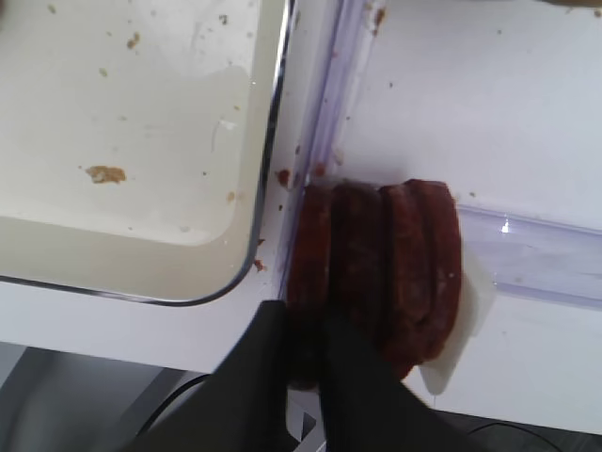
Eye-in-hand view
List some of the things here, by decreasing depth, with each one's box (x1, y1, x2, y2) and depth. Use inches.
- clear plastic strip: [459, 206, 602, 307], 7.3 in
- clear plastic strip: [277, 0, 358, 299], 6.6 in
- white enamel tray: [0, 0, 288, 304], 6.4 in
- clear plastic strip: [311, 0, 366, 168], 5.6 in

